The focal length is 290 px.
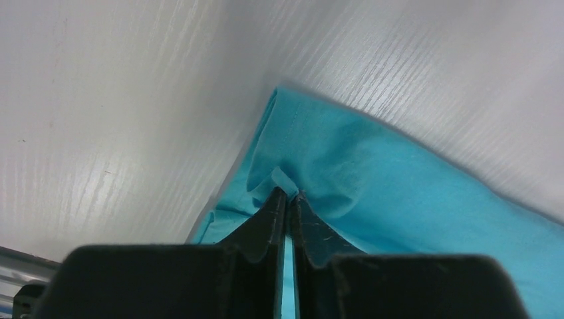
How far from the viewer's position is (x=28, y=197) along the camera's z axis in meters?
0.187

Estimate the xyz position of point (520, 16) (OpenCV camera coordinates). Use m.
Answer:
(0.106, -0.065, 0.129)

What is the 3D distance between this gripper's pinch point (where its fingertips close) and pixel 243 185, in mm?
37

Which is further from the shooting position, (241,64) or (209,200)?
(209,200)

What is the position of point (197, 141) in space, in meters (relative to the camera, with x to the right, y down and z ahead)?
(-0.051, -0.010, 0.164)

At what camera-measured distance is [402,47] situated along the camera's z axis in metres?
0.136

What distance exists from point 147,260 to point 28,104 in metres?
0.174

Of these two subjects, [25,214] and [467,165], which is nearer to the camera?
[467,165]

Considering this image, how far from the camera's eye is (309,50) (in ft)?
0.450

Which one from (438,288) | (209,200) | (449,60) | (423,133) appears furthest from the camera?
(209,200)

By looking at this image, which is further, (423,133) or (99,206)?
(99,206)

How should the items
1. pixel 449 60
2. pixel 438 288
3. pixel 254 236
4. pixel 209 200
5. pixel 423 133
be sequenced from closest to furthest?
1. pixel 438 288
2. pixel 254 236
3. pixel 449 60
4. pixel 423 133
5. pixel 209 200

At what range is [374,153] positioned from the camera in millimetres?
162

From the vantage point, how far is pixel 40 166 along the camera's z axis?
17.3 centimetres

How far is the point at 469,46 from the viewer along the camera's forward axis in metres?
0.136

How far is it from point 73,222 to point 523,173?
0.989 feet

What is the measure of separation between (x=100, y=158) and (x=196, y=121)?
0.220 feet

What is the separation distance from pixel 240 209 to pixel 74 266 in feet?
0.498

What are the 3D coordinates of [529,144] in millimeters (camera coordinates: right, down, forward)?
(142, -9, 166)

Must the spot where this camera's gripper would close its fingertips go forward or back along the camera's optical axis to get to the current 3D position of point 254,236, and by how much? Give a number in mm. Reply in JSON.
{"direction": "back", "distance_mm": 63}

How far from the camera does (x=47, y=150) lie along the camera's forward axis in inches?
6.59

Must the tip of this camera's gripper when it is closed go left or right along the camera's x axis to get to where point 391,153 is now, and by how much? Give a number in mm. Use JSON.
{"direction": "right", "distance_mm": 59}

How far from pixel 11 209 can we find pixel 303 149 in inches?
7.98

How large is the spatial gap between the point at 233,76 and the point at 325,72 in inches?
1.82

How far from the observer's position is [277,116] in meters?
0.152

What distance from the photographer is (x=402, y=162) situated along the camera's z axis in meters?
0.166

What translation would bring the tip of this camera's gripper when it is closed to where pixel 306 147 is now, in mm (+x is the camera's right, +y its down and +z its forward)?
(11, -26, 12)
